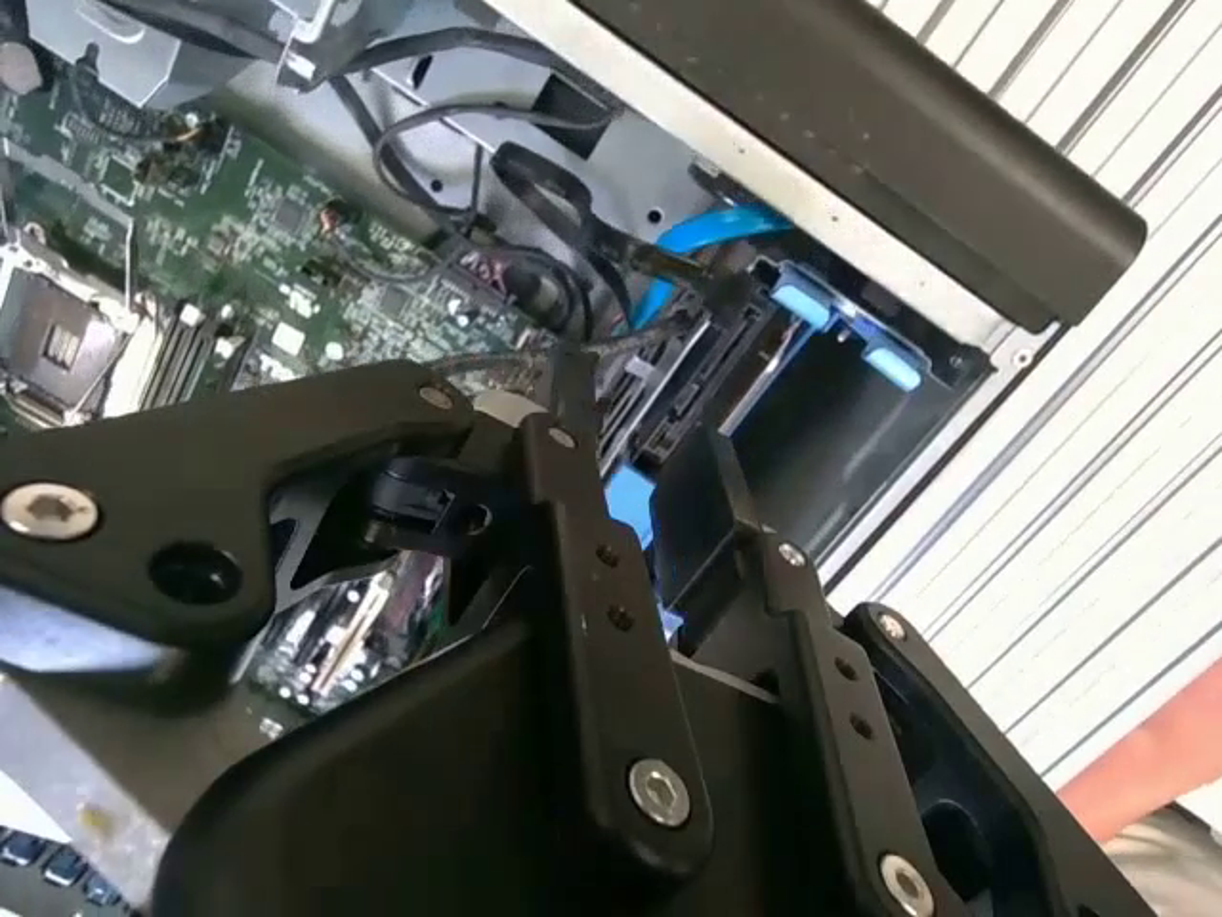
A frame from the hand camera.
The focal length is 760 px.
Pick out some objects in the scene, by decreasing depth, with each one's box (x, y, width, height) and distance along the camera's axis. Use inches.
- black cable: [426, 315, 265, 61]; 14.2 in
- green motherboard: [0, 71, 529, 326]; 13.9 in
- black cable: [336, 239, 120, 48]; 13.5 in
- black cable: [67, 63, 99, 80]; 13.4 in
- black cable: [330, 27, 287, 80]; 9.2 in

